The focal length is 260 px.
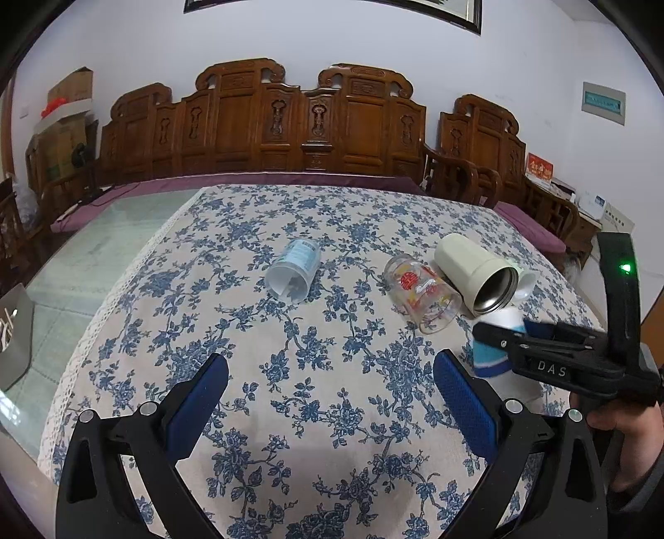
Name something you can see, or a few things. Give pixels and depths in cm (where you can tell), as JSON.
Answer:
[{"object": "printed glass", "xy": [421, 294]}, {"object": "small white cup", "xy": [526, 284], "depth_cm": 36.2}, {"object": "cream steel-lined tumbler", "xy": [477, 273], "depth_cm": 30.1}, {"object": "pale blue paper cup", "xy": [294, 269], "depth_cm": 30.2}, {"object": "counter", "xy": [290, 373], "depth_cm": 24.7}]

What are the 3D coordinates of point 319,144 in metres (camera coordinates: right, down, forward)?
(-0.064, -0.724, 1.205)

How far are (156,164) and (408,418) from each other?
1.686 metres

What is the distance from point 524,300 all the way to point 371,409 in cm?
36.5

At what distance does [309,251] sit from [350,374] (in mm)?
167

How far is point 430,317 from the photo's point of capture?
0.324 m

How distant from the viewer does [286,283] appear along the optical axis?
0.318 meters

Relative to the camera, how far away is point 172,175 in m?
1.192

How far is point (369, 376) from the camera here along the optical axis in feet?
0.820

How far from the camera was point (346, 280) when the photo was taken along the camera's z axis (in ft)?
1.229

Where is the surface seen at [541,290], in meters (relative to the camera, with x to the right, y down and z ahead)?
(0.447, 0.018, 0.406)

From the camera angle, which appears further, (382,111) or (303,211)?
(382,111)

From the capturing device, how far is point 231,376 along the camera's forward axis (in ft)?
0.761

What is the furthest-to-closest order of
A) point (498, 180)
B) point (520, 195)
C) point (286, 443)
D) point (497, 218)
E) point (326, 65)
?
1. point (520, 195)
2. point (326, 65)
3. point (498, 180)
4. point (497, 218)
5. point (286, 443)

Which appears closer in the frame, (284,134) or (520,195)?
(284,134)

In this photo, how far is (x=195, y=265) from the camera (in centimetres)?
36.9

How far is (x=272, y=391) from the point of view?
226mm

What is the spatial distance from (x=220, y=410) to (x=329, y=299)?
0.194 metres
